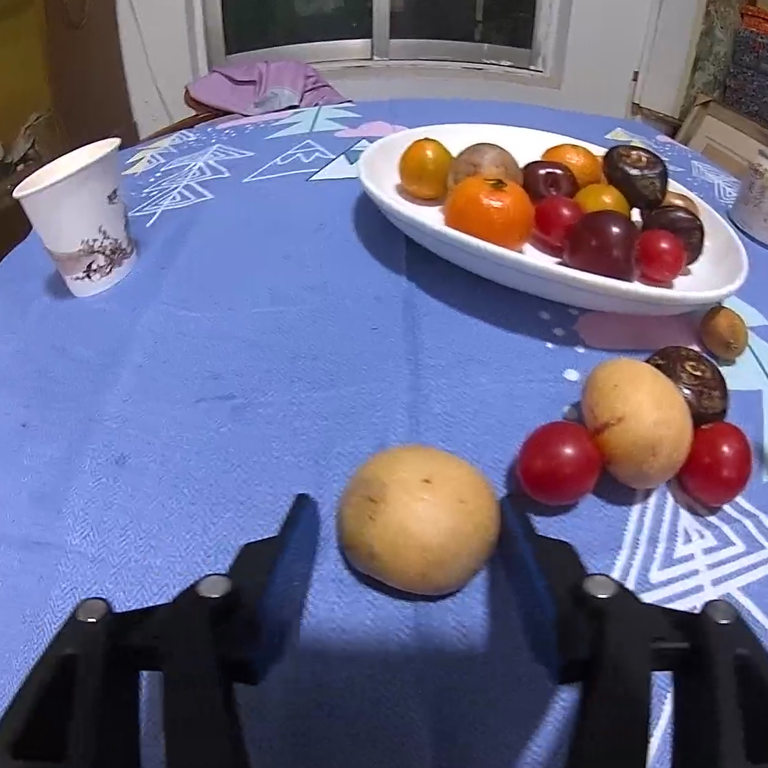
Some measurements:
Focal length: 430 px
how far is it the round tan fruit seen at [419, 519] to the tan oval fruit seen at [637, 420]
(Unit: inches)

About 2.8 in.

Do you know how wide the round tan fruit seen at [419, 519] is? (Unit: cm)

It measures about 4.2 cm.

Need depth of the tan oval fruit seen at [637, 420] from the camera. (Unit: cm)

I'd estimate 11.4 cm.

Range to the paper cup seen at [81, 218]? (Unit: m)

It's 0.173 m away.

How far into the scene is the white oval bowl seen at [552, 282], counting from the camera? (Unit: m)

The depth is 0.161 m.

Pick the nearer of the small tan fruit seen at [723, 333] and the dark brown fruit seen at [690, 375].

The dark brown fruit, by the look of it.

